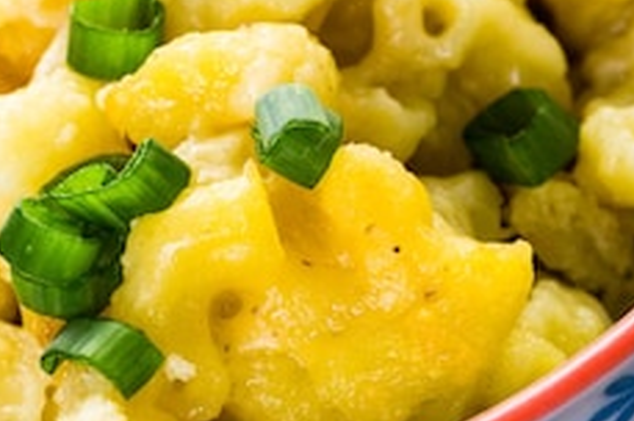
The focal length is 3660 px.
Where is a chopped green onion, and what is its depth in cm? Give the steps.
Pixel: (120, 186)
Endpoints: (42, 198), (189, 170)
Apparent span = sqrt((189 - 42)^2 + (198 - 170)^2) = 150 px
Real span: about 1.5 cm
Distance = focal length * real span / apparent span = 3660 * 1.5 / 150 = 36.6 cm
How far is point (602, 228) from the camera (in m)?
0.382
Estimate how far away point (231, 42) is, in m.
0.375
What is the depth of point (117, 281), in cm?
36.9
